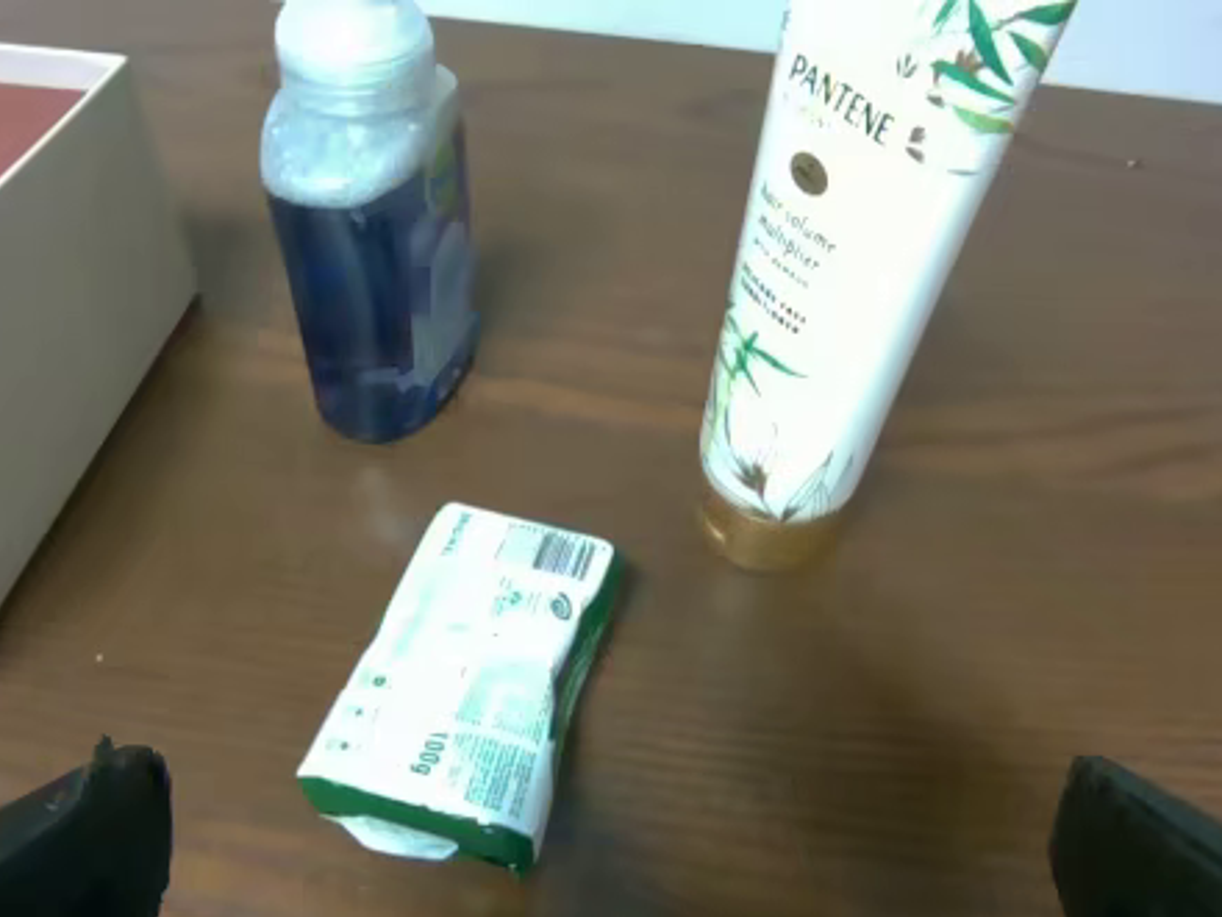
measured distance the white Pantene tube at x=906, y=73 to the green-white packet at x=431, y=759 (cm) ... 17
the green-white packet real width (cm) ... 5
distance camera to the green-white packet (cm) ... 20
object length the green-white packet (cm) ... 9
